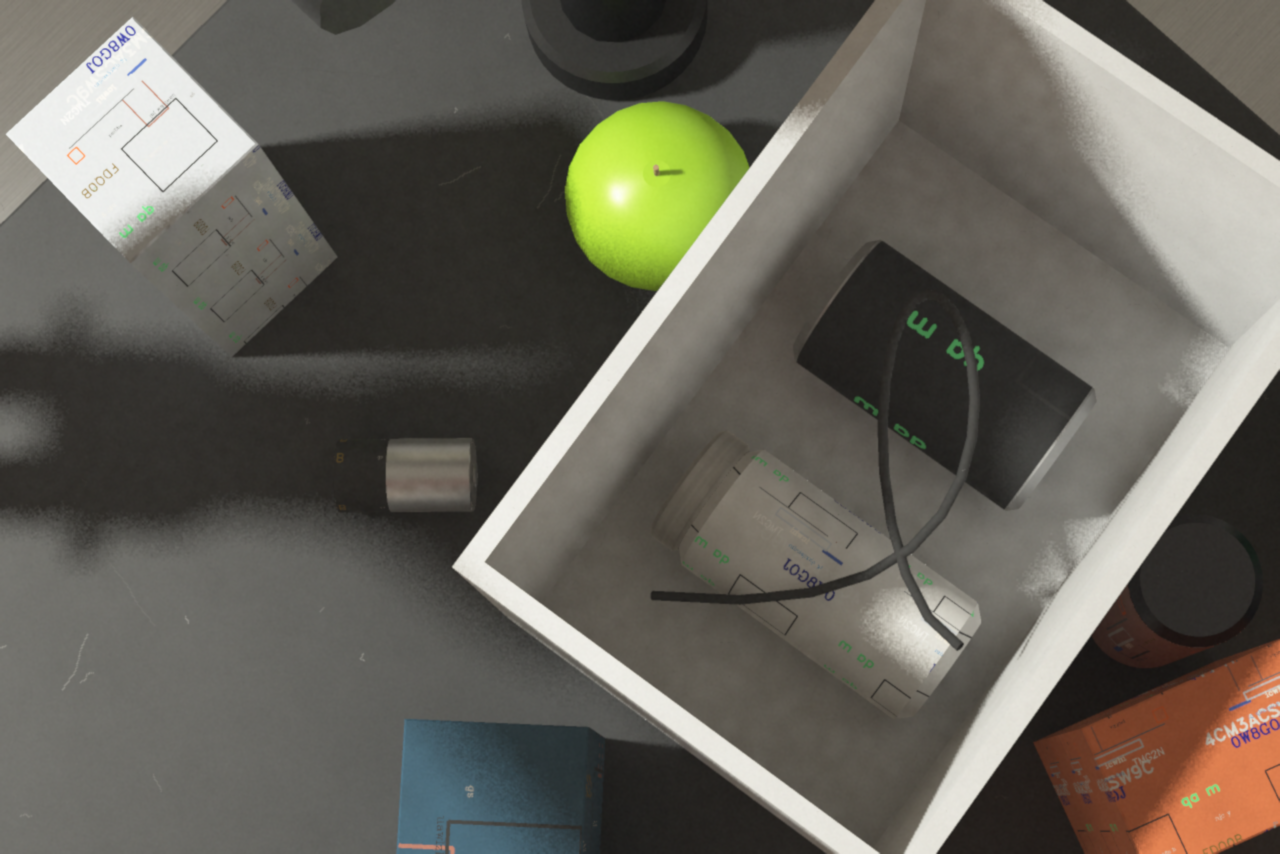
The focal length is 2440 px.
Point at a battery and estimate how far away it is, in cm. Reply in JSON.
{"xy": [405, 475], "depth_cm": 108.2}
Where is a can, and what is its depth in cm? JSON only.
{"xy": [1184, 595], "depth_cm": 95.9}
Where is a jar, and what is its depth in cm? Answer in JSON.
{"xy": [807, 544], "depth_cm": 103.8}
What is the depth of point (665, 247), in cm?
105.9
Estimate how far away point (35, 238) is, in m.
1.14
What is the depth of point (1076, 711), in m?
1.09
